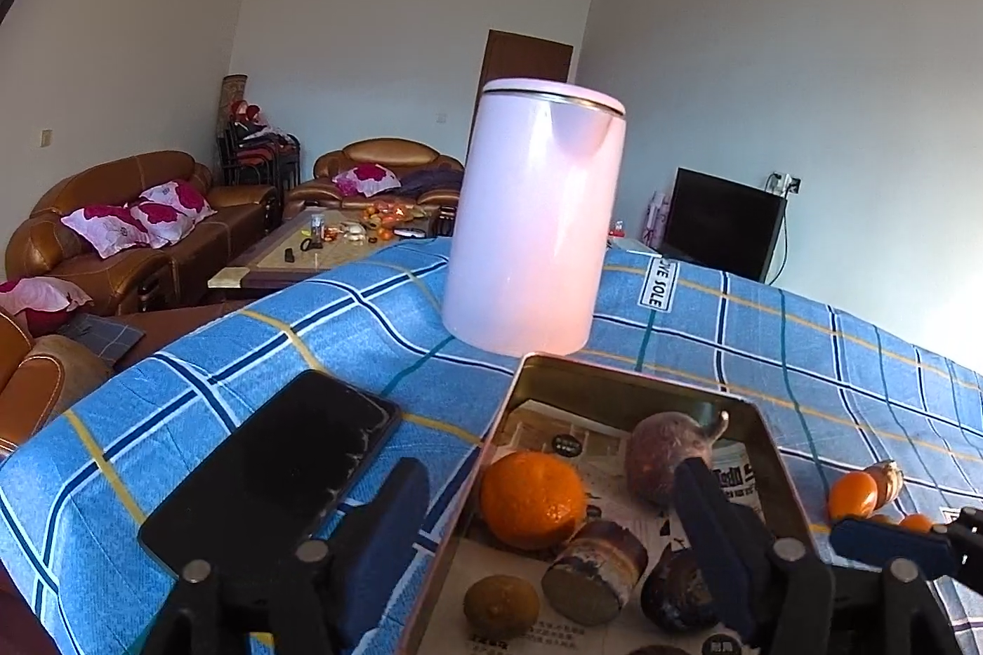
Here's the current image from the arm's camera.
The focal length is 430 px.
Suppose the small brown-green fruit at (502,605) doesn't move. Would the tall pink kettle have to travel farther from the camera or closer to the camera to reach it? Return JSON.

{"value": "closer"}

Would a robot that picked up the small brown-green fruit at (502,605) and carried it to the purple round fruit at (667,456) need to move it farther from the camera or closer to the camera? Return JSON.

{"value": "farther"}

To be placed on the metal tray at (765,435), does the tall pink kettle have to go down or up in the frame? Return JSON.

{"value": "down"}

